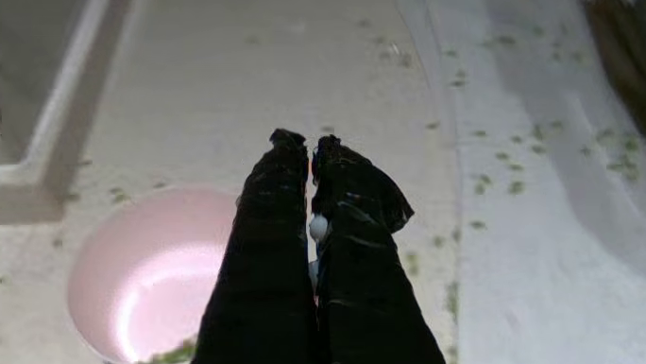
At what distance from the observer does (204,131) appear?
0.478m

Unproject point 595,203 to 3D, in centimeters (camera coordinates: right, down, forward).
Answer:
(16.9, 1.4, 41.1)

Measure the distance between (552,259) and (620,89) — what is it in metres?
0.172

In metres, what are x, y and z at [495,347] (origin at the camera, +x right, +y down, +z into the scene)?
(0.091, 0.089, 0.341)

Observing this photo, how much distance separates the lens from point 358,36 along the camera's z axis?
0.558 metres

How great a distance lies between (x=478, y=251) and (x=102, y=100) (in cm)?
32.4

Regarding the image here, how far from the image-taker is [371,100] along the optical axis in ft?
1.621

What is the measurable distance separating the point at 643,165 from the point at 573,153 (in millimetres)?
42

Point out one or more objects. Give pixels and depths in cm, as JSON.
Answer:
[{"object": "bowl", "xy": [140, 278], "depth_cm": 37.6}]

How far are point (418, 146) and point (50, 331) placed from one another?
27.8cm

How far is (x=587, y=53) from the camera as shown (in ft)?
1.689

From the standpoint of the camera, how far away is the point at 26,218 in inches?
16.11

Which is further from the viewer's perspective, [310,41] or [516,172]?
[310,41]

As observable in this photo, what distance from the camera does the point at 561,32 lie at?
537 mm

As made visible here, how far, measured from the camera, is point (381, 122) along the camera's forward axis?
0.475 metres

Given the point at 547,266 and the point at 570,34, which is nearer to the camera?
the point at 547,266

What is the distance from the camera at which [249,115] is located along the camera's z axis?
1.604 ft
